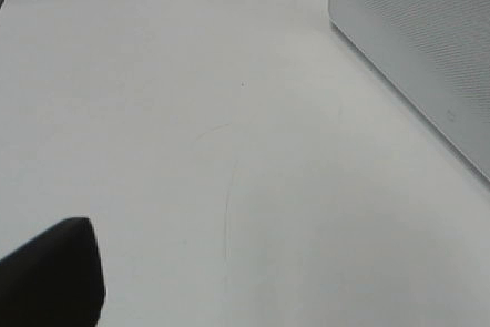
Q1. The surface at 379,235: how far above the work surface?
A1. Its height is 0.0 centimeters.

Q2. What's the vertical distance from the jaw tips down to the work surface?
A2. I'd estimate 24.6 centimeters.

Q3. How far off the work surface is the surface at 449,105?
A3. Its height is 3.8 centimeters.

